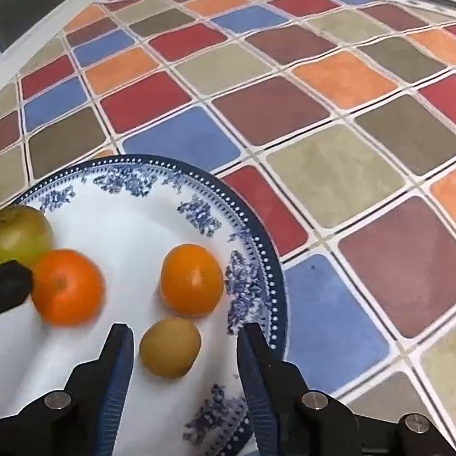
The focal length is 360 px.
> Determine the physical width of the small brown fruit. (in mm)
25 millimetres
> Estimate depth: the blue-and-white plate.
(A) 222 millimetres
(B) 951 millimetres
(C) 1968 millimetres
(D) 460 millimetres
A
> Need to know the nearer one: the green apple or the small brown fruit.
(A) the small brown fruit
(B) the green apple
A
